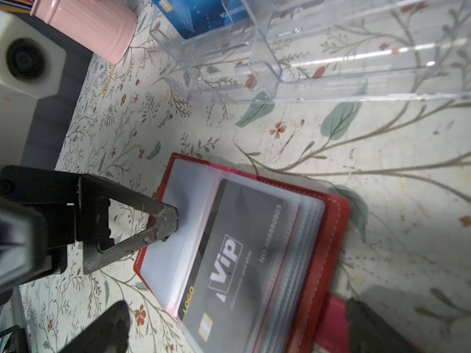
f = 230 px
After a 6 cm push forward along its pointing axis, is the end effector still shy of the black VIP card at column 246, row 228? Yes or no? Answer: no
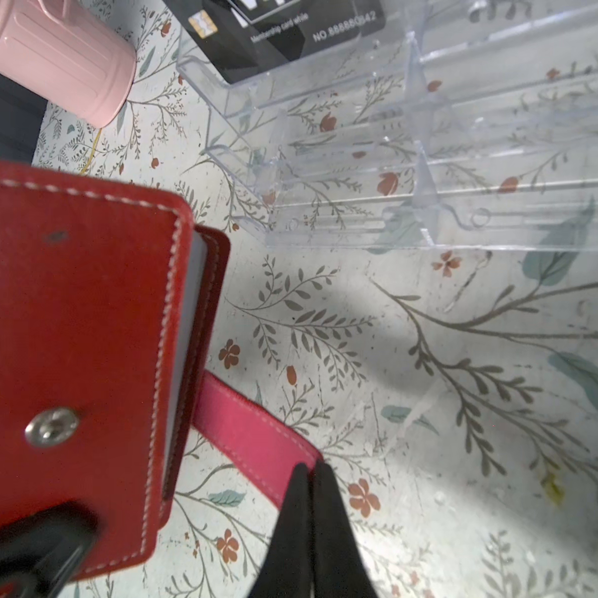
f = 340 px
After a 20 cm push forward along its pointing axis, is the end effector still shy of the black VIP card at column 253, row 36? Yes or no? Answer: no
